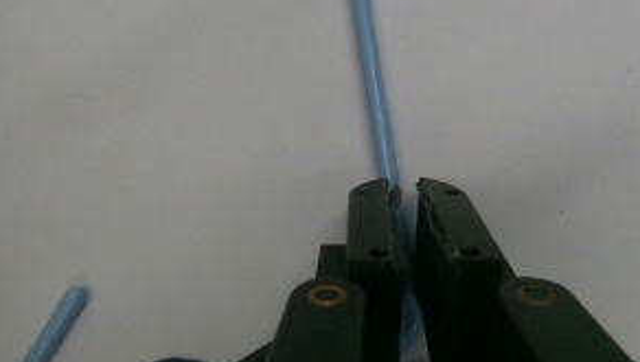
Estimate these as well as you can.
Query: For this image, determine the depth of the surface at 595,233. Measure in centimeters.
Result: The depth is 10.2 cm.
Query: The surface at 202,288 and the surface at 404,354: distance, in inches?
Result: About 1.8 in apart.
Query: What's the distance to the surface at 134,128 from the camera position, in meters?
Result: About 0.115 m.
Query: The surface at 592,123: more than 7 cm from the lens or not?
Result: Yes
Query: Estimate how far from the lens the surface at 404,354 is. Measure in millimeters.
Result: Approximately 95 mm.
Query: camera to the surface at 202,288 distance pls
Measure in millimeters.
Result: It's about 108 mm away.
